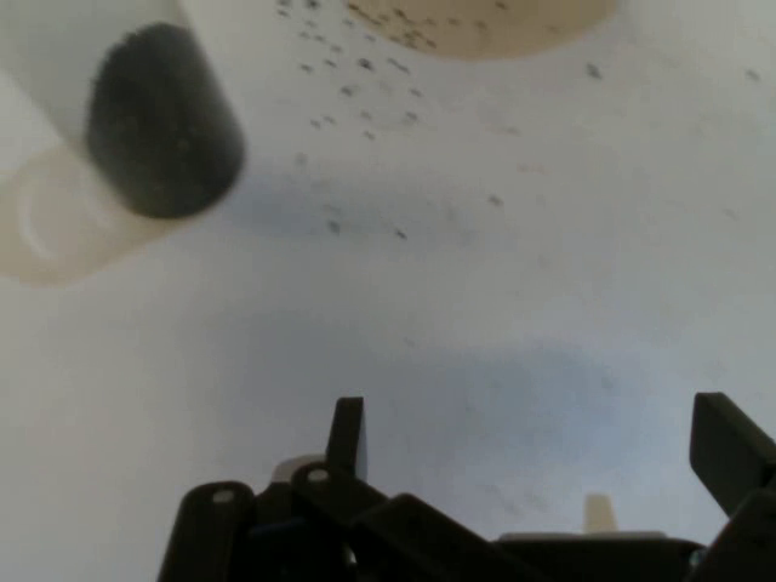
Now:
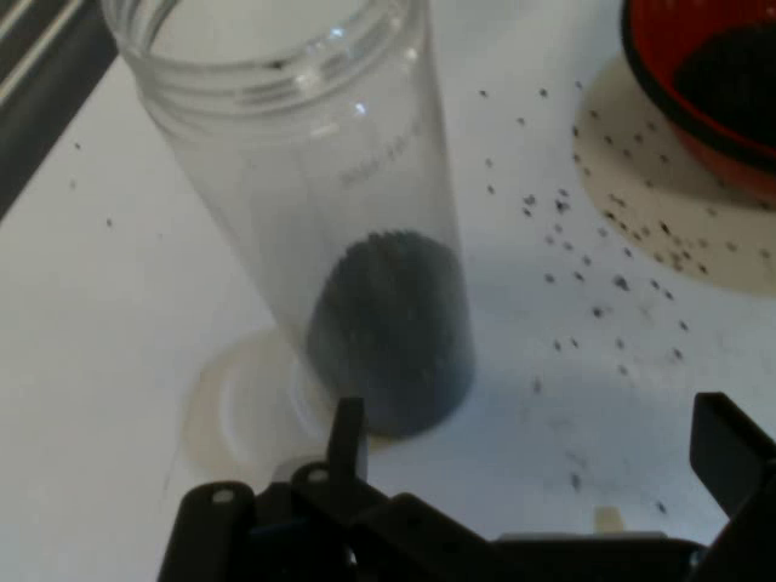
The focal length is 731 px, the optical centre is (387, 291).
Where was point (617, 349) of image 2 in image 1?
[365, 120]
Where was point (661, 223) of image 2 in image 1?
[397, 10]
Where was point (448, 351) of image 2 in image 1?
[206, 126]
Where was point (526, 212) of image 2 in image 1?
[282, 13]
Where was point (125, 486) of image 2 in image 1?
out of view
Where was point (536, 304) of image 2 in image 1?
[296, 93]
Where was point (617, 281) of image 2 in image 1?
[363, 64]
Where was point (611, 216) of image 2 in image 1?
[353, 7]
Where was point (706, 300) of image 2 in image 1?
[434, 69]
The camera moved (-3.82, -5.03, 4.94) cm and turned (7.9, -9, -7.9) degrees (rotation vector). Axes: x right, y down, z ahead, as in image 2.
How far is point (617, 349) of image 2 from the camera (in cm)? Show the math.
In image 1: (365, 120)
Lens distortion: small
Without the rotation = (365, 120) rotated by (-7.9, 9, 7.9) degrees = (496, 229)
Parallax in x = 496 - 617 = -121 px
Pixels from centre = 496 - 387 = 109 px
Depth = (focal length × move right - pixels from centre × move ahead) / parallax = (731 × (-3.82) - 109 × 4.94) / (-121) = (-2792.42 - 538.46) / (-121) = -3330.88 / (-121) = 27.5 cm
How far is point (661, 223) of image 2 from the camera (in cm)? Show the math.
In image 1: (397, 10)
Lens distortion: small
Without the rotation = (397, 10) rotated by (-7.9, 9, 7.9) degrees = (541, 128)
Parallax in x = 541 - 661 = -120 px
Pixels from centre = 541 - 387 = 154 px
Depth = (focal length × move right - pixels from centre × move ahead) / parallax = (731 × (-3.82) - 154 × 4.94) / (-120) = (-2792.42 - 760.76) / (-120) = -3553.18 / (-120) = 29.6 cm
